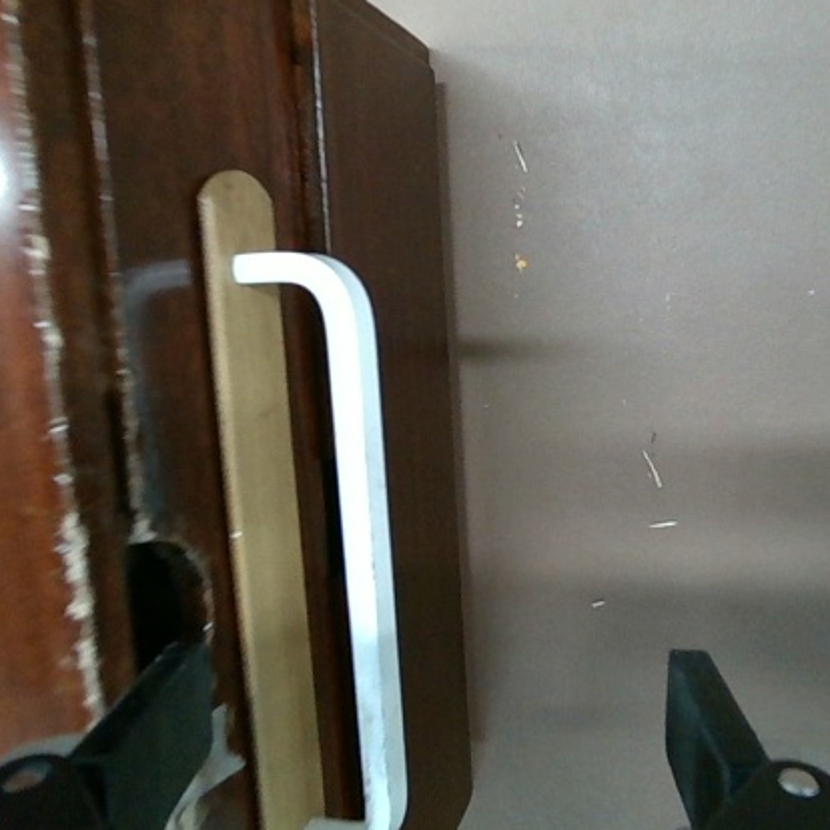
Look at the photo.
In the camera picture, the jaws need to travel toward the white handle @ (361, 546) by going up.
The approach-axis offset between the TCP and the white handle @ (361, 546) is 2.8 centimetres.
The white handle @ (361, 546) is positioned to the gripper's left.
